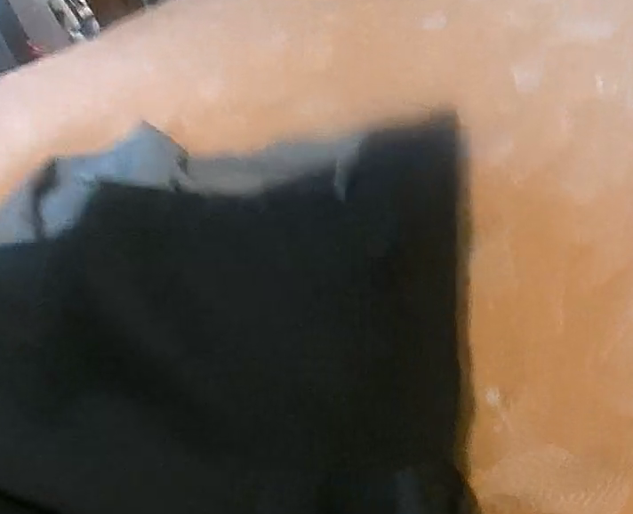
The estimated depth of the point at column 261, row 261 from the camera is 0.212 metres.
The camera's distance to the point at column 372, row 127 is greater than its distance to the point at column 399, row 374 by 0.126 metres.
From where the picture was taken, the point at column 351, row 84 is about 0.332 metres away.
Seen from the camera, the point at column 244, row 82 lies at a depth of 0.402 metres.
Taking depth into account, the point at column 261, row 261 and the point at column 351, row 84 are 0.169 metres apart.
